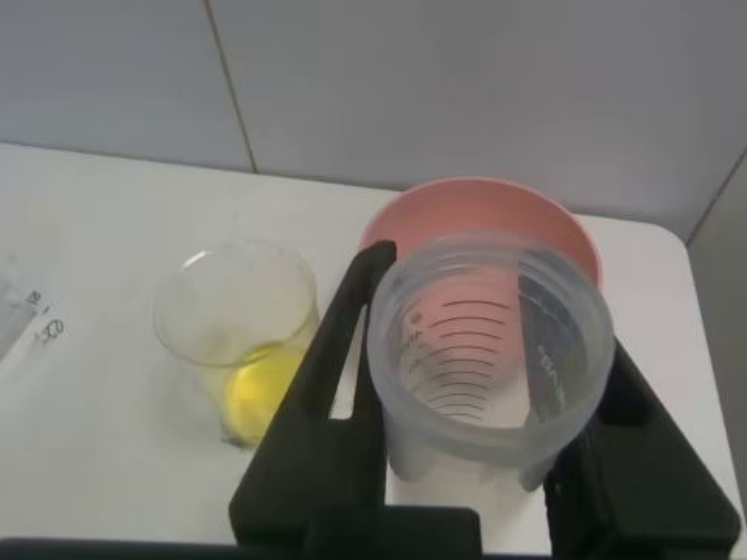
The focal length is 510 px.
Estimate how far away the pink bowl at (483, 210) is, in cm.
33.4
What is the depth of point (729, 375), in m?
0.589
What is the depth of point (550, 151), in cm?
40.3
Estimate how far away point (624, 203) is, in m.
0.432
